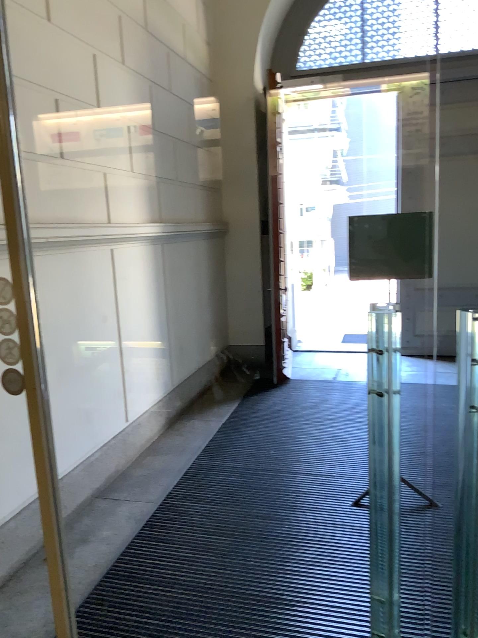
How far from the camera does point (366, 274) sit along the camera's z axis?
3.32m

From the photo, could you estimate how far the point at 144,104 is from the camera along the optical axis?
4.30m

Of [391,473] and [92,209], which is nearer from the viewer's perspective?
[391,473]

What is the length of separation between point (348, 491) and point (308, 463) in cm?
49

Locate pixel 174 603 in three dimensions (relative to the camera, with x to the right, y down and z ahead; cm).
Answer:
(-31, 138, 259)

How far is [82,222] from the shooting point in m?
3.52

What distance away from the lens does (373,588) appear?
2453mm

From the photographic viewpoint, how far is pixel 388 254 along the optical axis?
10.9 feet

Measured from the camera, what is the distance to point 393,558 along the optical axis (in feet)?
7.62

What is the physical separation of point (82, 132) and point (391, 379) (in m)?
2.82

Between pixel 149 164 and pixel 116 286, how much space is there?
1151 millimetres

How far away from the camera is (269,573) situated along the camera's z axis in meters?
2.76

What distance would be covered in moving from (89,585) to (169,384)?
2349 mm

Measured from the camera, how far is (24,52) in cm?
294

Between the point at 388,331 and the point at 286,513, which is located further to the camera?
the point at 286,513

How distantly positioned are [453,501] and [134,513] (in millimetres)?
1974

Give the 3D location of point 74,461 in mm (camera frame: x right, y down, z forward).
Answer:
(-1087, 941, 3517)

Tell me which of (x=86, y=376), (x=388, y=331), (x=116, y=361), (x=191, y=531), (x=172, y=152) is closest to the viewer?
(x=388, y=331)

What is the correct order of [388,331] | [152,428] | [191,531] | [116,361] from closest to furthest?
[388,331]
[191,531]
[116,361]
[152,428]

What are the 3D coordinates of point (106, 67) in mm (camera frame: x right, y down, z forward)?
(-953, -1818, 3803)

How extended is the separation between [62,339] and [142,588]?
149 centimetres

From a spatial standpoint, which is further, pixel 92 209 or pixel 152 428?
pixel 152 428

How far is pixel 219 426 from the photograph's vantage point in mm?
4790
